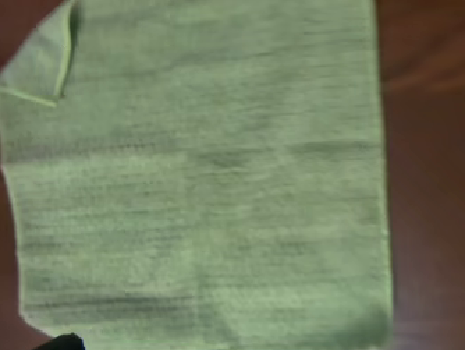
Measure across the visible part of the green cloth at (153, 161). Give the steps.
Actual span ≈ 30.8 cm
Endpoints: (2, 169), (383, 151)
Span in the image = √((383 − 2)² + (169 − 151)²) = 381 px
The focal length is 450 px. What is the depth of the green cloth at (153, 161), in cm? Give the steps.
Distance from the camera = focal length × actual span ÷ span in the image = 450 × 30.8 ÷ 381 = 36.4 cm
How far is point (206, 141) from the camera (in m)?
0.339
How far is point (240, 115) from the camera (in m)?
0.331
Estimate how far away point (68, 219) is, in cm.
36.7
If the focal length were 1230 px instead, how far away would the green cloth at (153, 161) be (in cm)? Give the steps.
Distance from the camera = focal length × actual span ÷ span in the image = 1230 × 30.8 ÷ 381 = 99.4 cm
